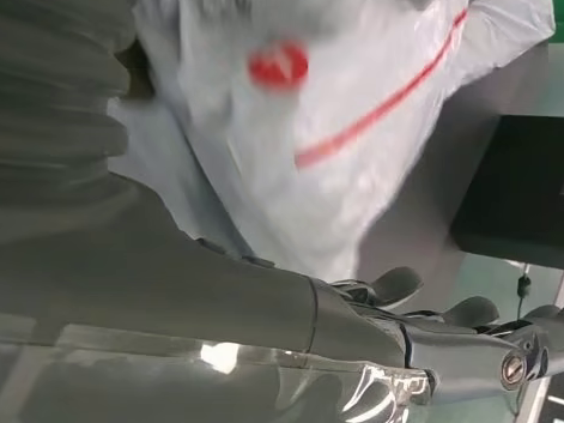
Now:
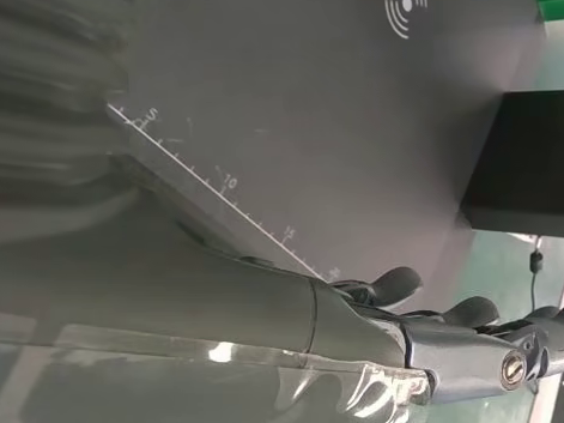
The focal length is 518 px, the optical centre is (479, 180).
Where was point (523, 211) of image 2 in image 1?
[513, 239]
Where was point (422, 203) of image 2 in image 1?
[411, 225]
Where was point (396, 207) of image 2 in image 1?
[384, 230]
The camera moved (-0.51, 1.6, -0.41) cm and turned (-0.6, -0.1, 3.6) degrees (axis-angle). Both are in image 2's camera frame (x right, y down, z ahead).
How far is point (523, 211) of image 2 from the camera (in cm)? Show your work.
Match in image 1: (513, 239)
Lens distortion: small
With the camera's turn undone = (513, 239) rotated by (0.6, 0.1, -3.6) degrees = (517, 231)
Disparity in y = 231 − 211 = 20 px
Pixels from centre = 231 − 180 = 51 px
Depth = (focal length × move down − pixels from centre × move ahead) / disparity = (518 × 1.6 − 51 × (-0.41)) / 20 = (828.8 − (-20.91)) / 20 = 849.71 / 20 = 42.5 cm
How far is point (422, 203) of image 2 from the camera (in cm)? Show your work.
Match in image 1: (411, 225)
Lens distortion: small
With the camera's turn undone = (411, 225) rotated by (0.6, 0.1, -3.6) degrees = (415, 224)
Disparity in y = 224 − 203 = 21 px
Pixels from centre = 224 − 180 = 44 px
Depth = (focal length × move down − pixels from centre × move ahead) / disparity = (518 × 1.6 − 44 × (-0.41)) / 21 = (828.8 − (-18.04)) / 21 = 846.84 / 21 = 40.3 cm
